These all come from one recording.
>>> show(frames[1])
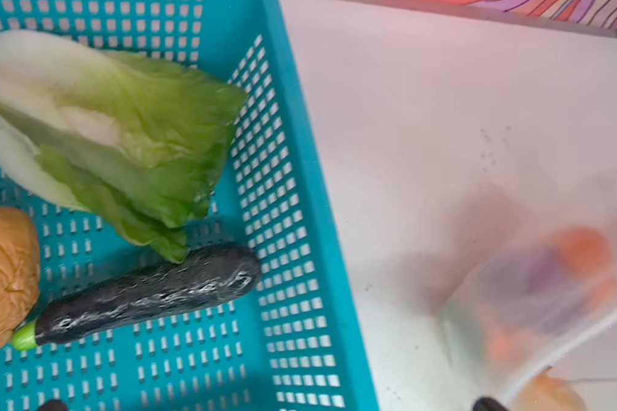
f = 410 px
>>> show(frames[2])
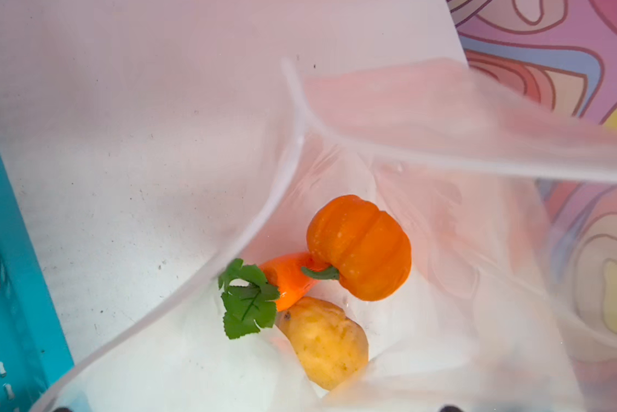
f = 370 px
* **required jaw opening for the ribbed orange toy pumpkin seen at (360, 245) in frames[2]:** 8.0cm
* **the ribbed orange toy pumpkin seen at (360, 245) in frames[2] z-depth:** 26.7cm
